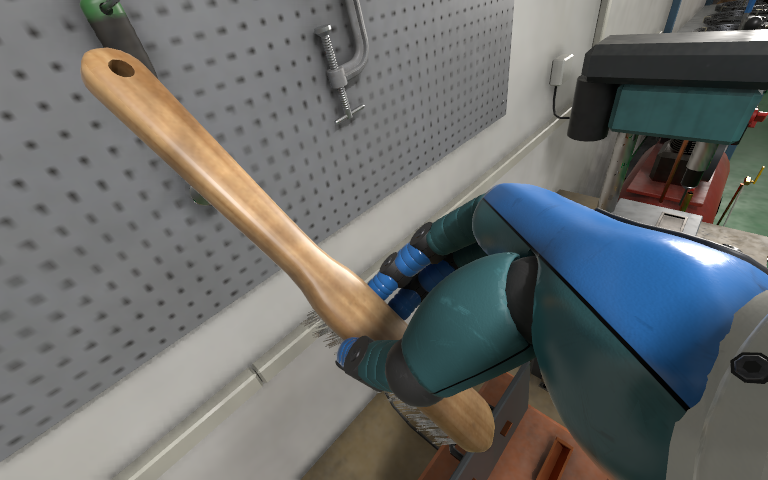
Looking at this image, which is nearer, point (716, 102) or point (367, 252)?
point (367, 252)

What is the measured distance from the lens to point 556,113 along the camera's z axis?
1260mm

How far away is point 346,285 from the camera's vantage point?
0.167 meters

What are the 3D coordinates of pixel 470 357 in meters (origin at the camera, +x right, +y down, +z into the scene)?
(0.022, 0.030, 0.086)

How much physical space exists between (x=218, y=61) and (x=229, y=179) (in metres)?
0.304

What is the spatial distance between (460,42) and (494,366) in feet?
2.405

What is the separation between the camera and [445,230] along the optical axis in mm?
151

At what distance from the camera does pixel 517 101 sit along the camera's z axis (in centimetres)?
99.1

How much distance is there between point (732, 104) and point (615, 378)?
1.165 m

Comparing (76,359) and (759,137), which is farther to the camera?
(759,137)

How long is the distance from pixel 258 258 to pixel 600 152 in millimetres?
2216

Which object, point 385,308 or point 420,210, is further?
point 420,210

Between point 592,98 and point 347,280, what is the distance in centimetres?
115.1

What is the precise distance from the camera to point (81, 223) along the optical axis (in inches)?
13.03

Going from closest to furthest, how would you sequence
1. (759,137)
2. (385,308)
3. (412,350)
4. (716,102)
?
(412,350) < (385,308) < (716,102) < (759,137)

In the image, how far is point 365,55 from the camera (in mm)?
480

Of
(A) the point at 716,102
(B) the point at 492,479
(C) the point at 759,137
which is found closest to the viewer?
(B) the point at 492,479

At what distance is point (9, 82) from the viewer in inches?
10.58

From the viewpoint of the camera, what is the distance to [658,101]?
0.903 m

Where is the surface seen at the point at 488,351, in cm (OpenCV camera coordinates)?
(2.6, 2.8, 8.3)

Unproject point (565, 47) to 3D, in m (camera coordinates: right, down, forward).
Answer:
(0.607, -0.644, 1.116)

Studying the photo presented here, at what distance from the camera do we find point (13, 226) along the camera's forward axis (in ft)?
0.976

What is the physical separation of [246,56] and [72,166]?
211mm
